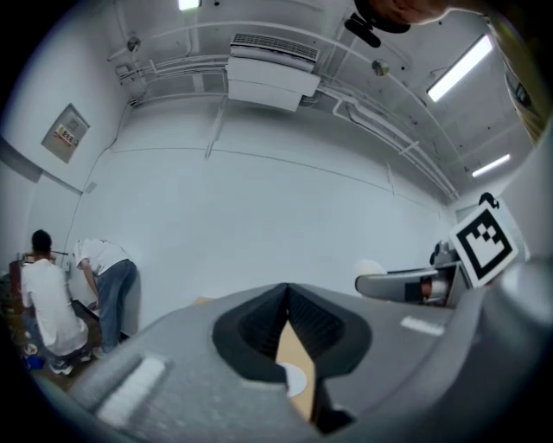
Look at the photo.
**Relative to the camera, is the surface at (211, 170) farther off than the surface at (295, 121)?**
No

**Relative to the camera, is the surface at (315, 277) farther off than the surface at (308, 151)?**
No

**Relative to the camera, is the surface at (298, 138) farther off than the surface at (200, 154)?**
Yes

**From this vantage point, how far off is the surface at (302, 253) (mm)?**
1071mm

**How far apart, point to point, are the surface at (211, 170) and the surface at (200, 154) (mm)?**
239mm

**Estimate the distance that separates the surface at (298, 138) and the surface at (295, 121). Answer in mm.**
342mm

